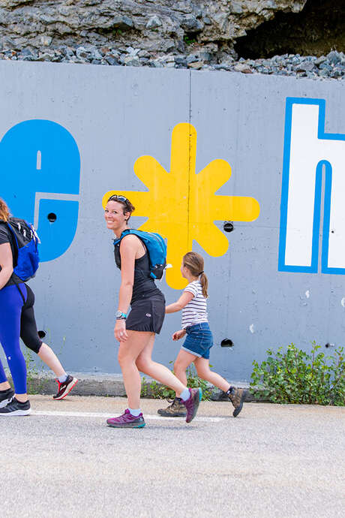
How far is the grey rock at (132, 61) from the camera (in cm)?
768.0
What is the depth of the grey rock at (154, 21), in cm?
1014.1
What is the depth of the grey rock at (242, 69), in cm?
779.3
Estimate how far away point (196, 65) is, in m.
7.996
